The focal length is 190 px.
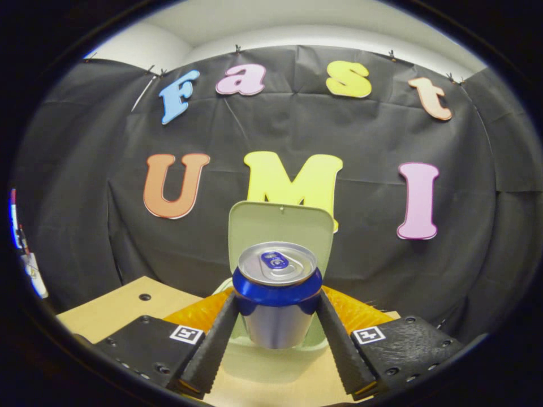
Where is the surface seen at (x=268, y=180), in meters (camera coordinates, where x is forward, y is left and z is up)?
(0.626, 0.011, 0.093)

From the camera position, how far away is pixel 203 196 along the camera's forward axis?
2.131 ft

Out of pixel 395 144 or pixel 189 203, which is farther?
pixel 189 203

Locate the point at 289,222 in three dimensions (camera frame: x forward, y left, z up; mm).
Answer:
(313, -32, -38)

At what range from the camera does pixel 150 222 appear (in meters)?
0.65

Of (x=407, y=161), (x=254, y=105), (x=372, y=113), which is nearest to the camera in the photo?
(x=407, y=161)

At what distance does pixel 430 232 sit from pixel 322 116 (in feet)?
2.06

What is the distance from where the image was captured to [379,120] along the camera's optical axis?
52.3cm

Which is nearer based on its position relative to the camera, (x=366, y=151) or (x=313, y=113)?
(x=366, y=151)

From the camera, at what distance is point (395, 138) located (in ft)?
1.66

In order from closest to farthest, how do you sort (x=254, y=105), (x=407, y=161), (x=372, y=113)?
(x=407, y=161) < (x=372, y=113) < (x=254, y=105)

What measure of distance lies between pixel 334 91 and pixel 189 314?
81.7cm

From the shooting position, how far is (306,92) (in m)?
0.60

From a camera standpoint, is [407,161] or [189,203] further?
[189,203]

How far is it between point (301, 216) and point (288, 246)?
181 mm

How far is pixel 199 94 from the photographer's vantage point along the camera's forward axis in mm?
670

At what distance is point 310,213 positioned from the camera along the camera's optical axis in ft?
1.00

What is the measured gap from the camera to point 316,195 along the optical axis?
592mm

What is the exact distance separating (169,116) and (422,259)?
1.29 meters

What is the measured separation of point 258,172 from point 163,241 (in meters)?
0.51

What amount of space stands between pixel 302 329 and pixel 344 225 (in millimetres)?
505

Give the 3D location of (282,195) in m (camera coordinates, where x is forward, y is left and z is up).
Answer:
(0.615, -0.038, 0.032)

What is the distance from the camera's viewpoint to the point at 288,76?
603mm
